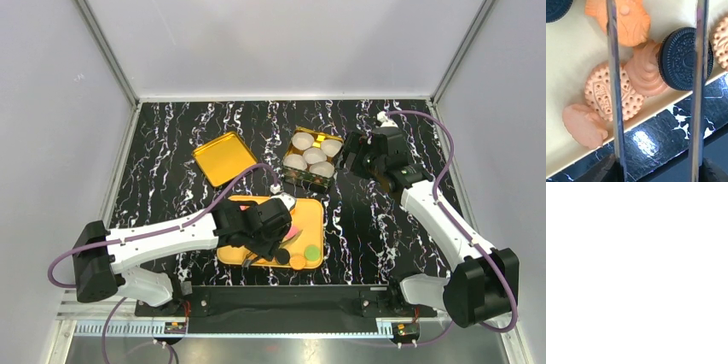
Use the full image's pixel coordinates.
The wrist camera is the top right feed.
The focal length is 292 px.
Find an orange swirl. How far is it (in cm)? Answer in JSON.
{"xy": [645, 70], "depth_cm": 21.4}
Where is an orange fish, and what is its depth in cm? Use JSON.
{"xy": [619, 8], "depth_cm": 20.0}
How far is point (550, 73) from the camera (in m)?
0.230
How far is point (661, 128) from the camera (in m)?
0.262
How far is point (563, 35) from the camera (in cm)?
21.9
